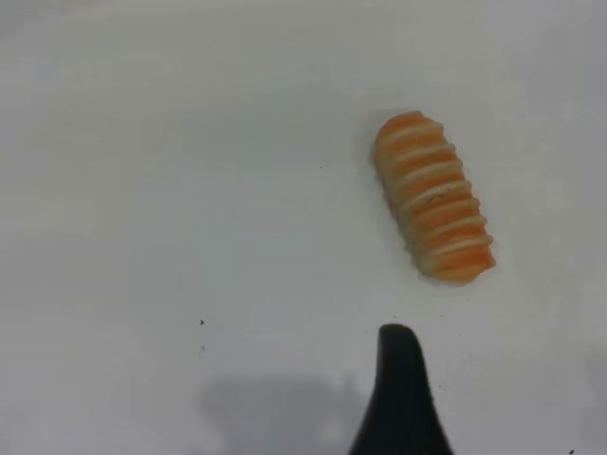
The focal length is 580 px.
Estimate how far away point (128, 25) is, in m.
0.530
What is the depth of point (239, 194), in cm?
48.9
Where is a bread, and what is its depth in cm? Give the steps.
Location: (432, 203)
Edges: (395, 116), (468, 282)
Size in the image = √((468 − 395)² + (282 − 116)²) = 181 px
Physical size ≈ 14.5 cm
Depth = focal length × physical size / size in the image = 580 × 14.5 / 181 = 46.5 cm
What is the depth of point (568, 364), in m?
0.453
